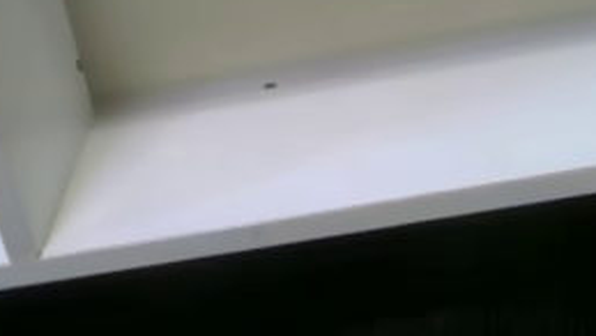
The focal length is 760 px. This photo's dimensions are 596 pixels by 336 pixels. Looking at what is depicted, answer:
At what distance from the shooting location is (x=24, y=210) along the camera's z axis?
0.309 m

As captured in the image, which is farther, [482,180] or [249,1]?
[249,1]

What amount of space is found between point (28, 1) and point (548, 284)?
0.954 feet

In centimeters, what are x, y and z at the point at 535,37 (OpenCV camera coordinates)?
(13.9, -7.7, 46.9)

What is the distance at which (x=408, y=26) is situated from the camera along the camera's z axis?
47.4cm

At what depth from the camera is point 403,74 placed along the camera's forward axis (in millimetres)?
449

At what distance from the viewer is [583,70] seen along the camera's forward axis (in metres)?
0.421

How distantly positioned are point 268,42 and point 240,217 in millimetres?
169

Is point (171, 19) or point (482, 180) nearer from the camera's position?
point (482, 180)

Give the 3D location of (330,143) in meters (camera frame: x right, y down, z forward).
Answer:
(0.015, -0.012, 0.383)

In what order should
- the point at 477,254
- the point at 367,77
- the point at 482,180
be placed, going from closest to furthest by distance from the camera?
the point at 482,180 → the point at 477,254 → the point at 367,77

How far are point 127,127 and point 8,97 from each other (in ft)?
0.419

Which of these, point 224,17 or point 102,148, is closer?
point 102,148

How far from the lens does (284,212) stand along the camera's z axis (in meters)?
0.328

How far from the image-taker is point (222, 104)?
0.443 metres

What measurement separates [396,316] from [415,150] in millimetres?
83

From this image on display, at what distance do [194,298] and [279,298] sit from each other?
0.162ft

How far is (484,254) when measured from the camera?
1.352 ft

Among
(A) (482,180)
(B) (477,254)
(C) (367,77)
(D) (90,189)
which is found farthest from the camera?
(C) (367,77)

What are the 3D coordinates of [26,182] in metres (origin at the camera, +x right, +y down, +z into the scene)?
(-0.118, 0.006, 0.317)

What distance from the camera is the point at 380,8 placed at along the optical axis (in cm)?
46.6

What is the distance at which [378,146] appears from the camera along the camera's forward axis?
1.222ft

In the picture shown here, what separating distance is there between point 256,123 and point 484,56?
0.467ft
